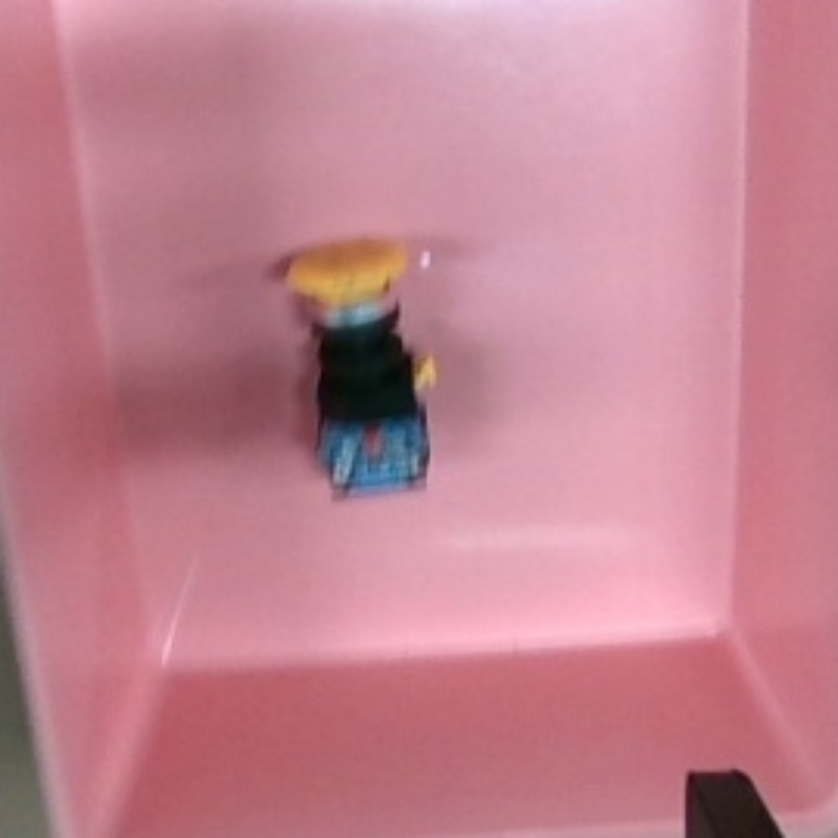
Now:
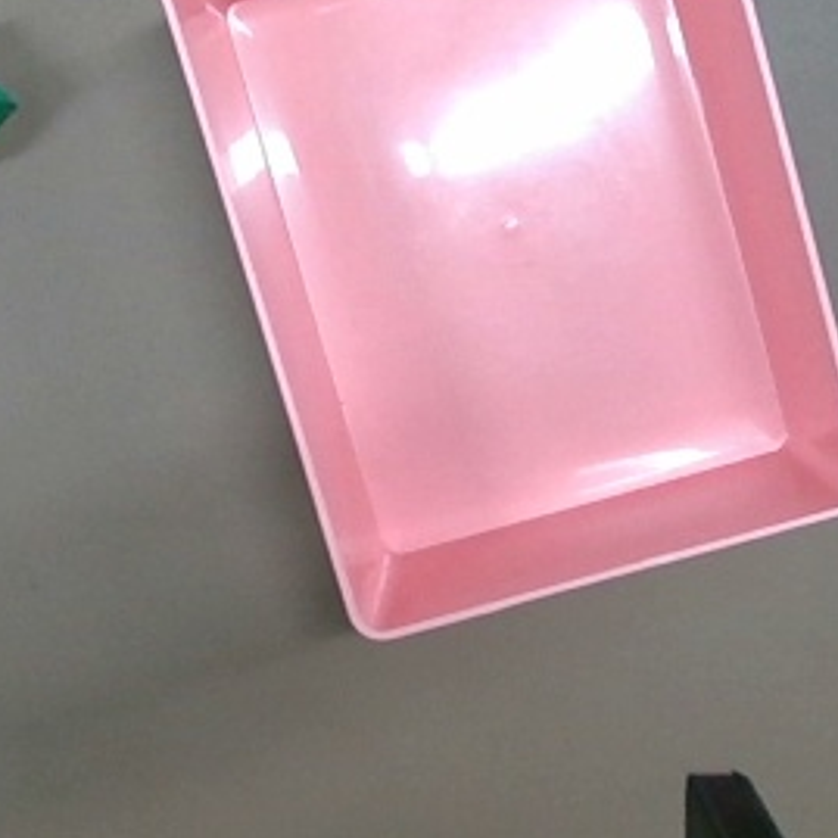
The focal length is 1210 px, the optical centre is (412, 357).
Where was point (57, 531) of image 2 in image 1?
out of view
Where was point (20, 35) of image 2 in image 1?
out of view
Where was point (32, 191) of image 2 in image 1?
out of view
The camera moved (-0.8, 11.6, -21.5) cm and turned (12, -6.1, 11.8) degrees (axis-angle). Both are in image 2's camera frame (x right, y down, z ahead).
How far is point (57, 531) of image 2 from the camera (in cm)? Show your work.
In image 1: out of view, so can't triangulate
Depth by eye ≈ 64.5 cm
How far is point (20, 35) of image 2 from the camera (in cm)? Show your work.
In image 1: out of view, so can't triangulate
Depth by eye ≈ 61.5 cm
